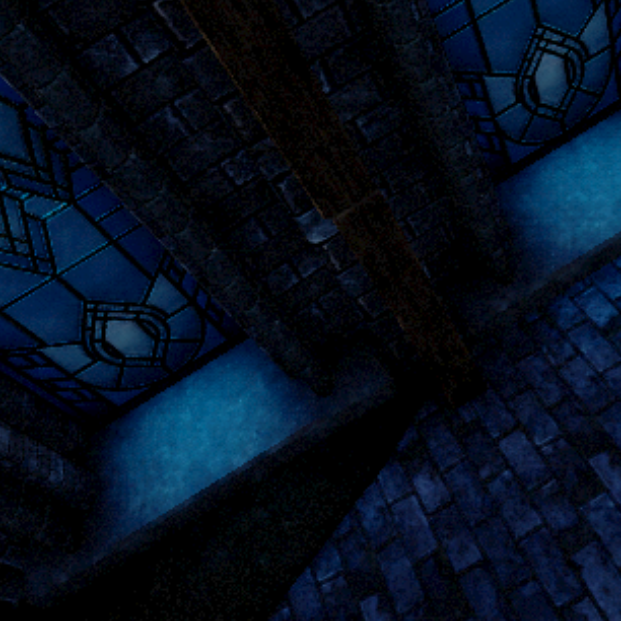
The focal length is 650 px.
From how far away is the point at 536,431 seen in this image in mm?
3839

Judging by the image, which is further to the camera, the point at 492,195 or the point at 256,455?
the point at 256,455

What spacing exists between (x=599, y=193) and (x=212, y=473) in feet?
9.41

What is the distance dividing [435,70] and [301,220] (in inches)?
38.8

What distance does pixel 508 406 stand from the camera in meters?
4.01

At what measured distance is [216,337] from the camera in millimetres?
4286

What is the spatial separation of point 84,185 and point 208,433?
167 cm

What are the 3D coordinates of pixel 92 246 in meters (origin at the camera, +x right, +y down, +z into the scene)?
(-1.14, -0.36, 3.58)

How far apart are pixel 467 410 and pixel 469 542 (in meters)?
0.79

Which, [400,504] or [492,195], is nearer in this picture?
[492,195]

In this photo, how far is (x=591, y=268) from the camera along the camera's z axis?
12.2 feet

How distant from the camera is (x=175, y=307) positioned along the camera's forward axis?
4021 millimetres

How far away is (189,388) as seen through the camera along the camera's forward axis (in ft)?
14.4

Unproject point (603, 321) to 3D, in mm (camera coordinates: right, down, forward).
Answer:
(1882, 62, 4011)

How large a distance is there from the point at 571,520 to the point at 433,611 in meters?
0.88

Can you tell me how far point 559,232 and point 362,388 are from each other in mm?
1508

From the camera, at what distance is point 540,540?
3.51m

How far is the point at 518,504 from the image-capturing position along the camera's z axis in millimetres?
3667

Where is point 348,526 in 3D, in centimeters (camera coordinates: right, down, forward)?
(25, 128, 409)

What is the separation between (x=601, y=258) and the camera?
3.69 meters
